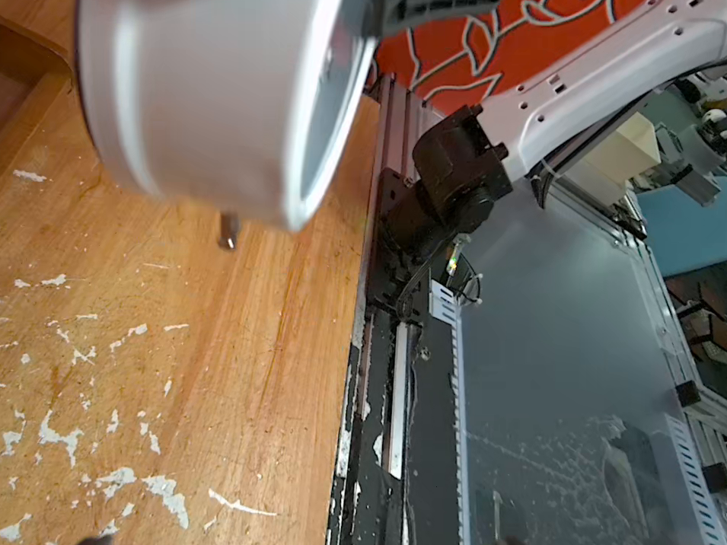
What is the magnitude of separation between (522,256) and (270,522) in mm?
498

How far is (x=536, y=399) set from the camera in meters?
0.57

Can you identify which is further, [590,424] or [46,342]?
[590,424]

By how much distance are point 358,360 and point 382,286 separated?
8.9cm

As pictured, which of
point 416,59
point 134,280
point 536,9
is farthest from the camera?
point 416,59

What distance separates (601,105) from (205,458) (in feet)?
1.33

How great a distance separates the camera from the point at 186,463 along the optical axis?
32.4cm

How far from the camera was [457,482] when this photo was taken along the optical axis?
0.45 m

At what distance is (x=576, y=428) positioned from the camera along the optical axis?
584 millimetres

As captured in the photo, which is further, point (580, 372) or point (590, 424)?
point (580, 372)

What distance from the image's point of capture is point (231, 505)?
0.33m

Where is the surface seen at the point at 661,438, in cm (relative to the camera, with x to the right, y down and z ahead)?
(34.8, 18.6, 66.8)

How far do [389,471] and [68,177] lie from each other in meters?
0.34

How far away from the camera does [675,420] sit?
712 millimetres

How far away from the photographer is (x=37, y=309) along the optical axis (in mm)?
314

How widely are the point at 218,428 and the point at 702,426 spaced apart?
0.67 metres

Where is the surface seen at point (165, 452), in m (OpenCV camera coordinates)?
(-0.129, 0.109, 0.318)

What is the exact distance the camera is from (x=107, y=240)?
0.37 meters

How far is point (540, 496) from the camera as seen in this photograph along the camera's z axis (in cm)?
49.7

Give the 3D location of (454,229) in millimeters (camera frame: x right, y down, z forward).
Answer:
(83, -39, 506)

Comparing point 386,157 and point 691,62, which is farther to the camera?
point 386,157

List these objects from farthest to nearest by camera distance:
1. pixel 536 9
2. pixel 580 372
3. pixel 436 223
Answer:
pixel 536 9, pixel 580 372, pixel 436 223

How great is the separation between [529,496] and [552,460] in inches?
2.31
